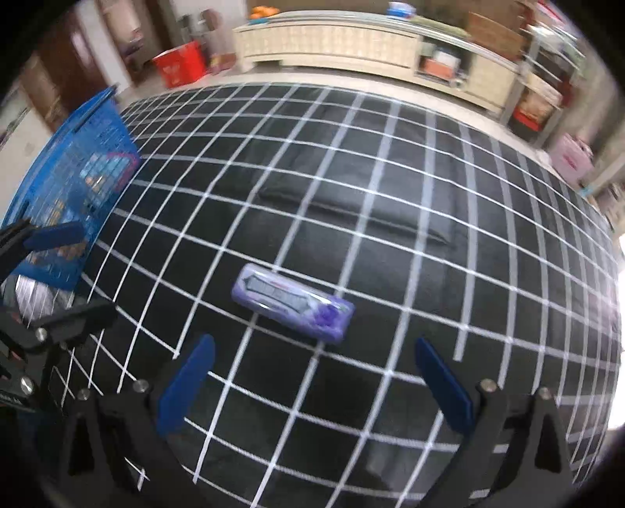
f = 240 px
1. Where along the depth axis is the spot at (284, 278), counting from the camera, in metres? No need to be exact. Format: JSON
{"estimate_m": 0.16}
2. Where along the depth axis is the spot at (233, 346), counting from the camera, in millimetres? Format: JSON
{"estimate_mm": 158}
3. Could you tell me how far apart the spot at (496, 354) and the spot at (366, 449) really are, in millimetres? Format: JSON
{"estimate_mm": 130}
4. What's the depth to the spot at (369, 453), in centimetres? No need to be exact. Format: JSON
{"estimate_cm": 13}
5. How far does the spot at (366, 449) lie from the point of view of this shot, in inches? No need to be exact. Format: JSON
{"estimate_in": 5}
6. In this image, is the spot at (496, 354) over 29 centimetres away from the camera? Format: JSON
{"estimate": false}
